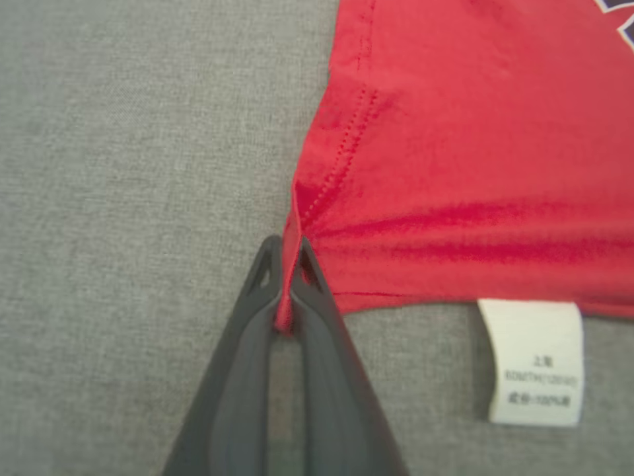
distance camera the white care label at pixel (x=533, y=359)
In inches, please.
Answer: 3.2 inches
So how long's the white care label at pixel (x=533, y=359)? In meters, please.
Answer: 0.034 meters
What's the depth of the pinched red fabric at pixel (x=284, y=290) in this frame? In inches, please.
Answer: 3.3 inches
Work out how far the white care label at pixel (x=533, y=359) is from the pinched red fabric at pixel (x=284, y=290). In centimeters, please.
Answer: 6.8 centimeters
